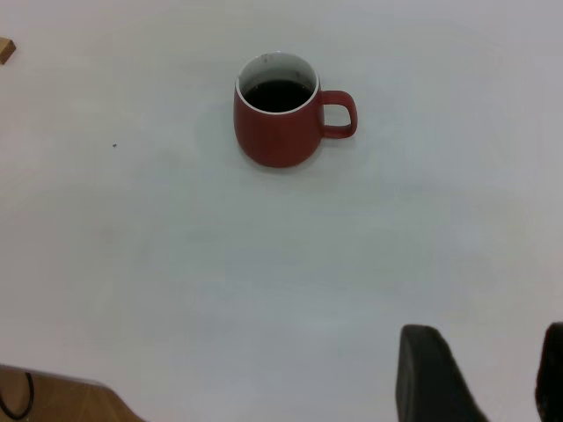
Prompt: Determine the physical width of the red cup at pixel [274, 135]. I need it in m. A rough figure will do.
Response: 0.10 m.

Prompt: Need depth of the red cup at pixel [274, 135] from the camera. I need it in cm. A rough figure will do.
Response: 52 cm.

